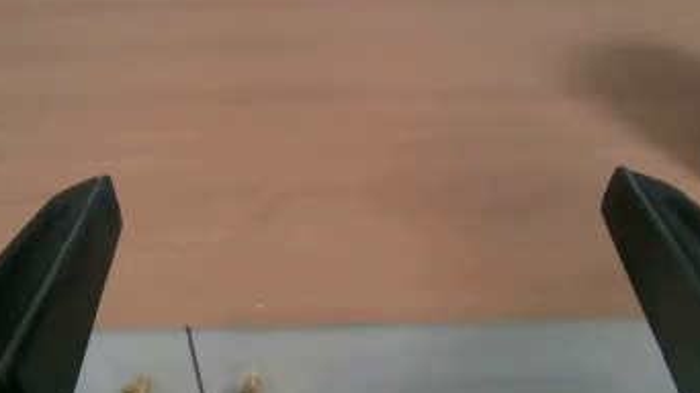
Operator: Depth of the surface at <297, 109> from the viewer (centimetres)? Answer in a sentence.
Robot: In this image, the depth of the surface at <297, 109> is roughly 59.9 cm.
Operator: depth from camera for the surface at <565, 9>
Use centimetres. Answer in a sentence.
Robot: The estimated depth of the surface at <565, 9> from the camera is 77.0 cm.
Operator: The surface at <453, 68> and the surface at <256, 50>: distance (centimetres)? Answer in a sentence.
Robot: The surface at <453, 68> and the surface at <256, 50> are 20.0 cm apart.
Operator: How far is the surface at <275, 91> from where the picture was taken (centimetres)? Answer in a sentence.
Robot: The surface at <275, 91> sits 62.4 cm from the camera.
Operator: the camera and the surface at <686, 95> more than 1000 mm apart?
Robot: no
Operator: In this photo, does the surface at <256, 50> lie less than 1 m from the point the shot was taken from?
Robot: yes
